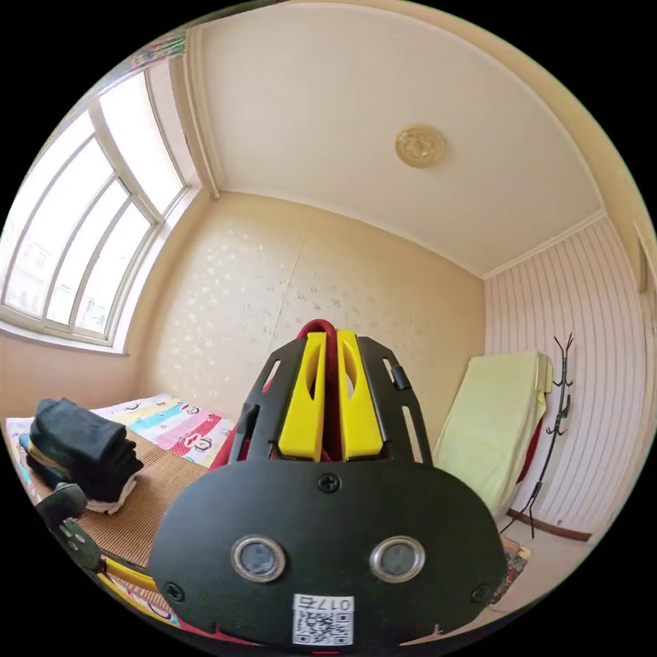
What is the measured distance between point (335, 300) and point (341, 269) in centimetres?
30.8

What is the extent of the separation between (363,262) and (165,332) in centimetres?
207.6

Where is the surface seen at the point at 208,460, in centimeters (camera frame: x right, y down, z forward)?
(-65.3, 67.2, 79.4)

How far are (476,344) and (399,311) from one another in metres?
1.052

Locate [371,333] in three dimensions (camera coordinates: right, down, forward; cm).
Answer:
(37.9, -2.1, 166.5)

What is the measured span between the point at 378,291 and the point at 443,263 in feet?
2.924

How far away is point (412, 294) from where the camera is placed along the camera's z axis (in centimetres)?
174.6

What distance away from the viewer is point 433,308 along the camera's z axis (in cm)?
175.7

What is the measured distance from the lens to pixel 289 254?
1660mm

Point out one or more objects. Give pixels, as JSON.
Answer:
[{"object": "red long sleeve", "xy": [331, 383]}, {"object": "propped mattress", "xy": [493, 417]}, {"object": "window", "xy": [89, 226]}, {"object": "coat stand", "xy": [551, 446]}]

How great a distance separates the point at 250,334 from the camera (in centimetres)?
163.2

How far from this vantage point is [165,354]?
149.0 cm

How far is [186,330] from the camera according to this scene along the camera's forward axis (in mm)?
1559

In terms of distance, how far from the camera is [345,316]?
5.496ft

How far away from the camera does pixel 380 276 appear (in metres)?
1.730
